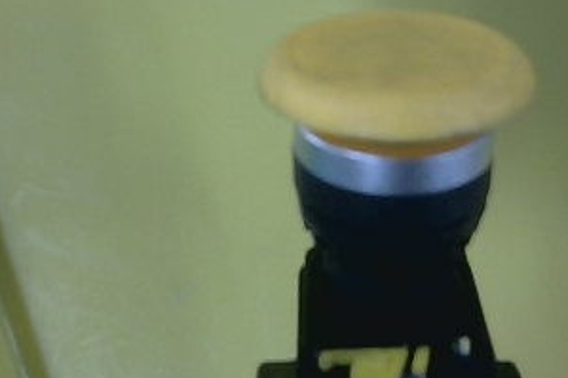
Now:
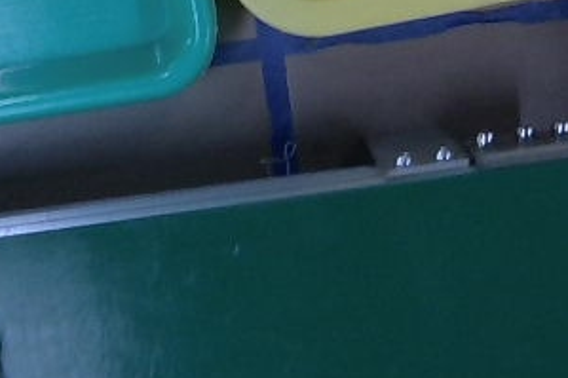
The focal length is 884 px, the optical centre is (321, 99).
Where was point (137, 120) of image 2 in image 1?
out of view
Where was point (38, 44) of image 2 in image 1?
out of view
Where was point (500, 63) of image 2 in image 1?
out of view
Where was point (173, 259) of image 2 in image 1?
out of view
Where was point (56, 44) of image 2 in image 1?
out of view
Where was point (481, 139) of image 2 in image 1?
out of view
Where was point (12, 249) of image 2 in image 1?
out of view
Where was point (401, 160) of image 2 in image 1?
out of view
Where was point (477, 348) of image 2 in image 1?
out of view
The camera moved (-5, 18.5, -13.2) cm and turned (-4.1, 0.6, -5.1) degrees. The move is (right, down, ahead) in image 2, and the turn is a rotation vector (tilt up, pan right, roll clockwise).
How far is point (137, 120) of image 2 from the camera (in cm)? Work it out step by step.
Match in image 1: out of view, so can't triangulate
Depth by eye ≈ 38.1 cm
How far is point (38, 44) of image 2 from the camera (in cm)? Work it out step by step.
Match in image 1: out of view, so can't triangulate
Depth by eye ≈ 37.3 cm
